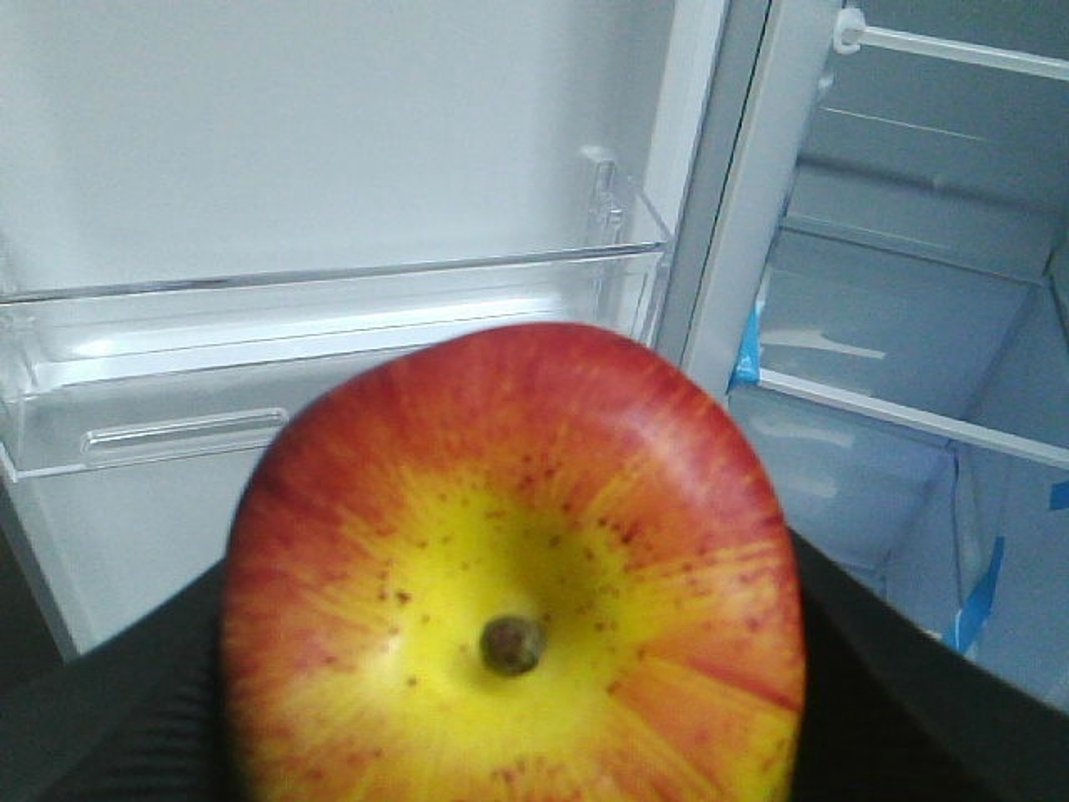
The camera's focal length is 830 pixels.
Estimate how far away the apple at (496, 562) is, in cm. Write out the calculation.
Real size ≈ 6.0 cm
Opposite edges: (226, 562), (792, 562)
Size in the image = 792 - 226 = 566 px
Depth = focal length · real size / size in the image = 830 · 6.0 / 566 = 8.8 cm
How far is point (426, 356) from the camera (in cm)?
9.6
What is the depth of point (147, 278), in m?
0.375
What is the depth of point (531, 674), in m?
0.086
